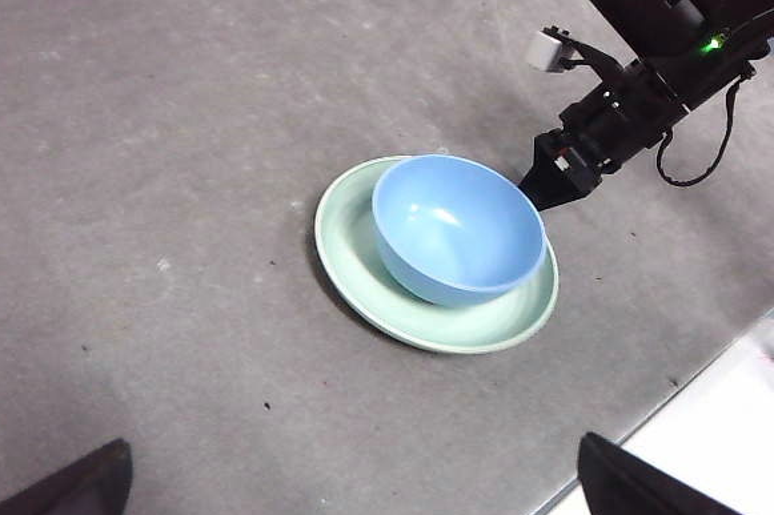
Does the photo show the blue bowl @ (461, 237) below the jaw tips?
no
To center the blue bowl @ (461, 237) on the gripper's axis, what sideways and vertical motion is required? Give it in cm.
right by 8.5 cm / down by 5.0 cm
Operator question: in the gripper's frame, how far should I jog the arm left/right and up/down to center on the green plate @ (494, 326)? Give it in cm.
right by 10.5 cm / down by 10.6 cm
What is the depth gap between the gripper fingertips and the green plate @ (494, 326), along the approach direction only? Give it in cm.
32.8 cm
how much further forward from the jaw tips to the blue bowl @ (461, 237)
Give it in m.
0.387 m
